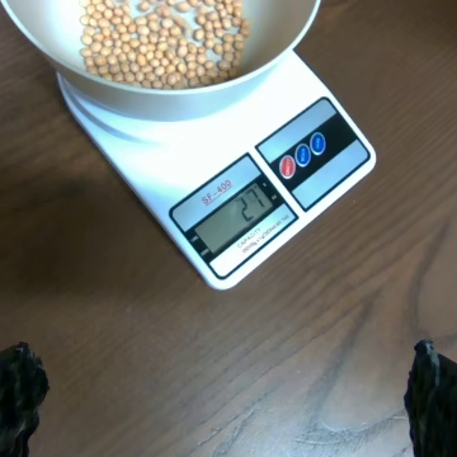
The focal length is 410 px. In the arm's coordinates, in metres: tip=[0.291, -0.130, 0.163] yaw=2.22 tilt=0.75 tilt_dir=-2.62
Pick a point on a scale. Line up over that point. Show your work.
Scale: at (201, 155)
Spot straight below the gripper: (194, 357)
Offset right in the picture ≈ -0.001 m
Offset up in the picture ≈ 0.128 m
Picture right, in the arm's axes = (cos(yaw), sin(yaw)) = (cos(2.22), sin(2.22)) = (-0.605, 0.797)
Picture up, in the arm's axes = (-sin(yaw), cos(yaw)) = (-0.797, -0.605)
Move = offset right * picture right + offset up * picture up = -0.001 * (-0.605, 0.797) + 0.128 * (-0.797, -0.605) = (-0.101, -0.078) m
Target = tip + move = (0.291, -0.130) + (-0.101, -0.078) = (0.190, -0.208) m
Distance to move = sqrt((-0.101)^2 + (-0.078)^2) = 0.128 m
Lined up already (within 0.02 m)? 0.128 >= 0.02, so no
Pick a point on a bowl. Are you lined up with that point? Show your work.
Bowl: at (163, 102)
Spot straight below the gripper: (194, 357)
Offset right in the picture ≈ -0.024 m
Offset up in the picture ≈ 0.121 m
Picture right, in the arm's axes = (cos(yaw), sin(yaw)) = (cos(2.22), sin(2.22)) = (-0.605, 0.797)
Picture up, in the arm's axes = (-sin(yaw), cos(yaw)) = (-0.797, -0.605)
Move = offset right * picture right + offset up * picture up = -0.024 * (-0.605, 0.797) + 0.121 * (-0.797, -0.605) = (-0.082, -0.092) m
Target = tip + move = (0.291, -0.130) + (-0.082, -0.092) = (0.209, -0.222) m
Distance to move = sqrt((-0.082)^2 + (-0.092)^2) = 0.123 m
Lined up (within 0.02 m)? 0.123 >= 0.02, so no
